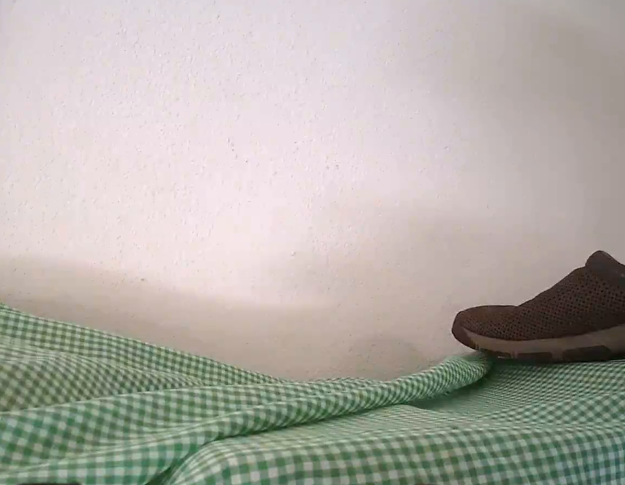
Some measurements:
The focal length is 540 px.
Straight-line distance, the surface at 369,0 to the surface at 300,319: 35.9cm.
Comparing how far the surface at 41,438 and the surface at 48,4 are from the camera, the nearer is the surface at 41,438.
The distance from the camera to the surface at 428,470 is 20.4cm.
